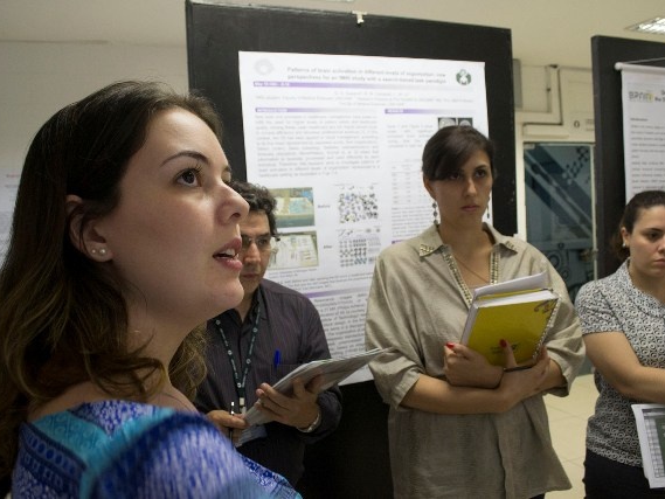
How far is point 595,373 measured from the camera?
192 cm

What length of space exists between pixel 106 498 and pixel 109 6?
154 inches

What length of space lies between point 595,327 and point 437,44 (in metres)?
1.28

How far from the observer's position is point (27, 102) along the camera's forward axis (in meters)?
4.11

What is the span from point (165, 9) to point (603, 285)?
3424 millimetres

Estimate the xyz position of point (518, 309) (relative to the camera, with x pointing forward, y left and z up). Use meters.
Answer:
(1.25, -0.46, -0.15)

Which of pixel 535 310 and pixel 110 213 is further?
pixel 535 310

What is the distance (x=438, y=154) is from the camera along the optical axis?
5.26 ft

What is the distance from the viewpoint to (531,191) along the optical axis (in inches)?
224

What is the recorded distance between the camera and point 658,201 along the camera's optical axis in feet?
6.31

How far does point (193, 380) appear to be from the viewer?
40.4 inches

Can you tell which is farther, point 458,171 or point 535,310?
point 458,171

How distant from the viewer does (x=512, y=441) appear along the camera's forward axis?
1.49 meters

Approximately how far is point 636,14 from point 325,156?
4.09 meters

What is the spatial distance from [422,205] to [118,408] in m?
1.75

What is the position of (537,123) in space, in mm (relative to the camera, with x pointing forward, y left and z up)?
(5568, -2243, 1384)

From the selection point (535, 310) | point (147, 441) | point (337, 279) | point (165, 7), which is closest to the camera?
point (147, 441)

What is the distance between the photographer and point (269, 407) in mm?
1316

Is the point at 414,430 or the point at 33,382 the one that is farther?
the point at 414,430

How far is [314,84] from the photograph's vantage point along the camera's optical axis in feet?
6.36

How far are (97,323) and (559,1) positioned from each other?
4503 mm

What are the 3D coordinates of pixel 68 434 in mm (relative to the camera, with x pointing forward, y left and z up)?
(513, 261, -182)

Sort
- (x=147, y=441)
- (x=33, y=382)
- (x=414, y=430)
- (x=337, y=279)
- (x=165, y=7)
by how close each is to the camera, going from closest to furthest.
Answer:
(x=147, y=441) < (x=33, y=382) < (x=414, y=430) < (x=337, y=279) < (x=165, y=7)
